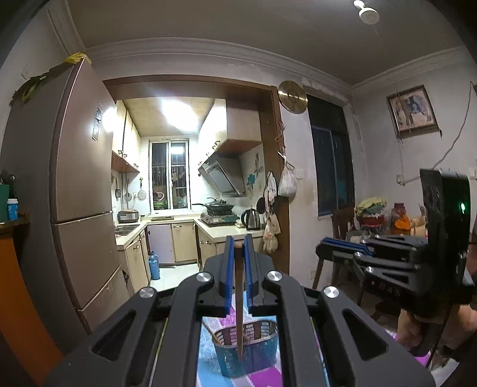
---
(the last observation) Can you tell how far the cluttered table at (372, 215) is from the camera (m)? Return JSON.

{"answer_m": 1.648}

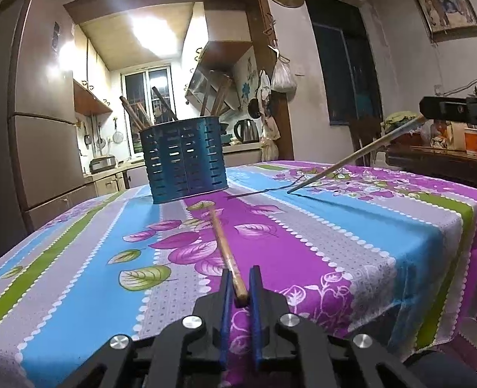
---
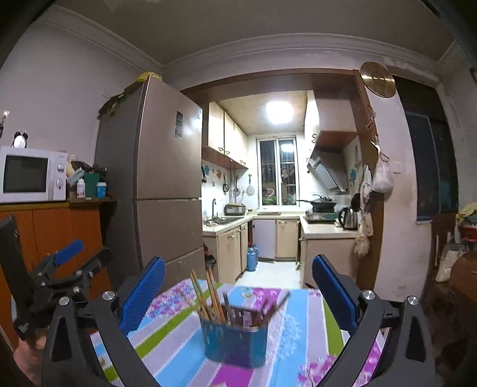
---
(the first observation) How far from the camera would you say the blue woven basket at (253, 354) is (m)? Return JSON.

{"answer_m": 0.291}

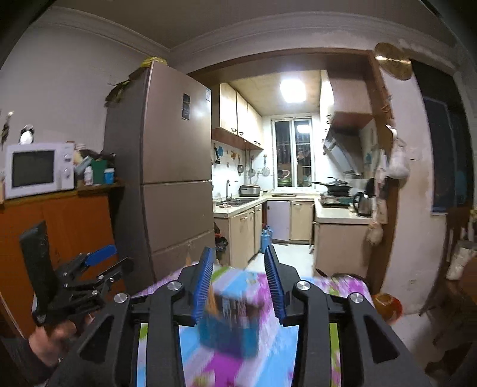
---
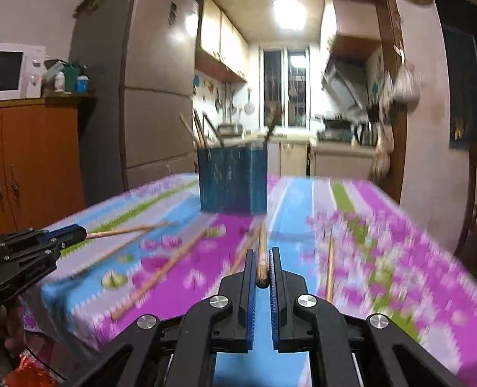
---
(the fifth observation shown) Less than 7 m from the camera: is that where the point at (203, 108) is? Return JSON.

{"answer": true}

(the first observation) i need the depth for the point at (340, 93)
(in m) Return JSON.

{"answer_m": 1.838}

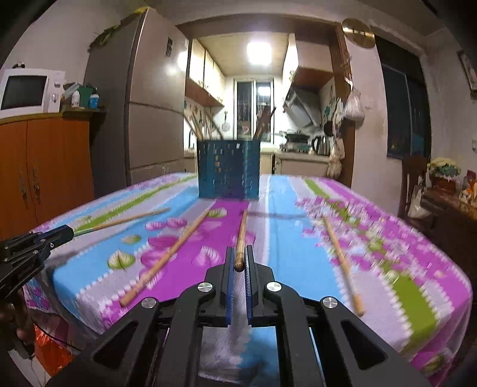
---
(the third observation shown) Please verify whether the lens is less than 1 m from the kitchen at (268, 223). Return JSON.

{"answer": false}

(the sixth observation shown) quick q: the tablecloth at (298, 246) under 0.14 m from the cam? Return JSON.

{"answer": false}

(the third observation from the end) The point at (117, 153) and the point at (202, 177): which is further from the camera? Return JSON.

{"answer": "point at (202, 177)"}

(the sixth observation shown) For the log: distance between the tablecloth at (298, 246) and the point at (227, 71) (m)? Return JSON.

{"answer_m": 3.581}

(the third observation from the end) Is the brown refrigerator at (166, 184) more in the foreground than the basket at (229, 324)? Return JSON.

{"answer": false}

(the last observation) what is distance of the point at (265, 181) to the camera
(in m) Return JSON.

{"answer_m": 0.644}

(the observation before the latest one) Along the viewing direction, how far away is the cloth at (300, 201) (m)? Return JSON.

{"answer_m": 0.552}

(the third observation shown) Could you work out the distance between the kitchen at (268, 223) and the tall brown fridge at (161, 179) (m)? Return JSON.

{"answer_m": 2.321}

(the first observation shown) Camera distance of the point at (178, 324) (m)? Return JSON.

{"answer_m": 0.047}

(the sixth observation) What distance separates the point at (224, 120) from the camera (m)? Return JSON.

{"answer_m": 3.305}

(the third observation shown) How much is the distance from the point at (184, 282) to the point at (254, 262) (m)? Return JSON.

{"answer_m": 2.013}

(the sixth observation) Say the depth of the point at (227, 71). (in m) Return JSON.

{"answer_m": 2.767}

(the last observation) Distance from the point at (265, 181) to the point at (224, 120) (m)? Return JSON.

{"answer_m": 3.082}

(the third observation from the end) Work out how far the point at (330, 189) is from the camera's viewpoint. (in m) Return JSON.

{"answer_m": 1.897}

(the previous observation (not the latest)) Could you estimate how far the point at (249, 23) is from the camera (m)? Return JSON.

{"answer_m": 2.455}

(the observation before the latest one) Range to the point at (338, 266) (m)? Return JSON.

{"answer_m": 0.270}

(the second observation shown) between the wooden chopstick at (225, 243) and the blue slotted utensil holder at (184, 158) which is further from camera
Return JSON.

{"answer": "blue slotted utensil holder"}

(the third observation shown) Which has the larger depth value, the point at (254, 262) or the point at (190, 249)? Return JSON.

{"answer": "point at (254, 262)"}

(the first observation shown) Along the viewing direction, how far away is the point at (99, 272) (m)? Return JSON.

{"answer_m": 0.628}

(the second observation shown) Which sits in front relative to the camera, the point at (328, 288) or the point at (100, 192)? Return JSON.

{"answer": "point at (328, 288)"}

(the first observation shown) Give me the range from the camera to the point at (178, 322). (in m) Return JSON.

{"answer_m": 0.048}

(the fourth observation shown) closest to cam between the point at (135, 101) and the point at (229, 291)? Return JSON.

{"answer": "point at (229, 291)"}

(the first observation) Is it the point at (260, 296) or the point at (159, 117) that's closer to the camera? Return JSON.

{"answer": "point at (260, 296)"}

